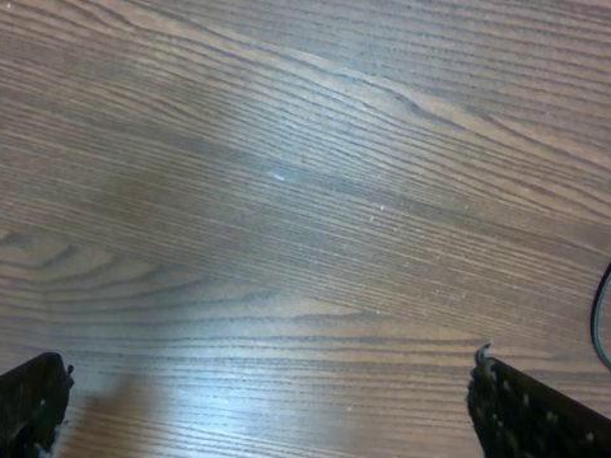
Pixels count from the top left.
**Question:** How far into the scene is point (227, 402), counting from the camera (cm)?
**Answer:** 31 centimeters

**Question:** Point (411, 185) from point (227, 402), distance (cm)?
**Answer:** 21 centimeters

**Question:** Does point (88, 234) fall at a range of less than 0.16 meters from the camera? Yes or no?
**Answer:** No

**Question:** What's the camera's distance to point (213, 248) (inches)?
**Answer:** 11 inches

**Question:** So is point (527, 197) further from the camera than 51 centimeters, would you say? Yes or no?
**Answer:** No

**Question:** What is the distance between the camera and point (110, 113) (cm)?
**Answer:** 26 centimeters

